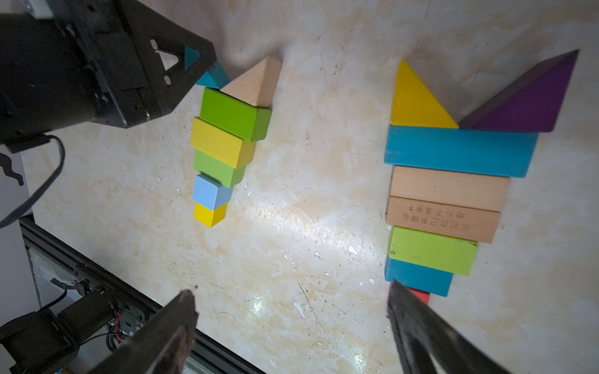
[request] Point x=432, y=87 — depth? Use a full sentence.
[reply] From the viewpoint of this photo, point x=432, y=87 is 16.4 centimeters away.
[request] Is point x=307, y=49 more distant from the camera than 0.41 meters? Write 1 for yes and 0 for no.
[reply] 0
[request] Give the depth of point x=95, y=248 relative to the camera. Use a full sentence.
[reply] Relative to the camera, point x=95, y=248 sits at a depth of 39.6 centimeters.
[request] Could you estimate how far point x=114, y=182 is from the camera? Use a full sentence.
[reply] From the viewpoint of this photo, point x=114, y=182 is 32.9 centimeters away.
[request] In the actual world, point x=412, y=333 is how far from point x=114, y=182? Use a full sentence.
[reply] The segment joining point x=412, y=333 and point x=114, y=182 has a length of 41.4 centimeters.
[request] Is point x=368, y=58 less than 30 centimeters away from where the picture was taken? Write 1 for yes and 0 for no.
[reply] 1
